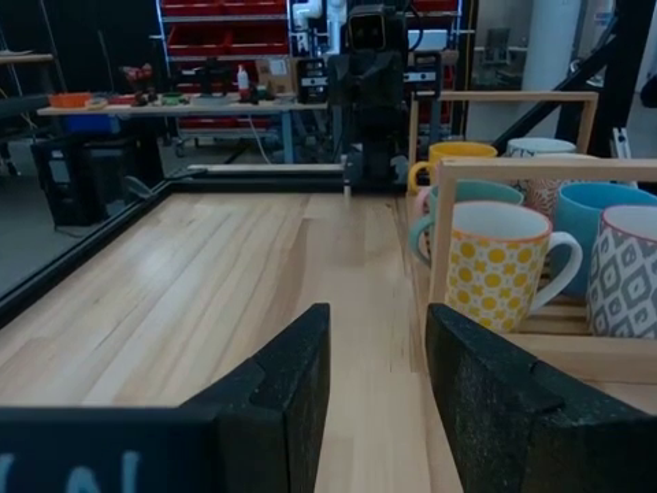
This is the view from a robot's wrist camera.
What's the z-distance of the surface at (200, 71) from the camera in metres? 3.61
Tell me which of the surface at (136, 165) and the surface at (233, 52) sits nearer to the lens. surface at (136, 165)
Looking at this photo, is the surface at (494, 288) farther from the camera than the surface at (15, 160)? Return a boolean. false
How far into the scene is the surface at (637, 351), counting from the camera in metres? 0.32
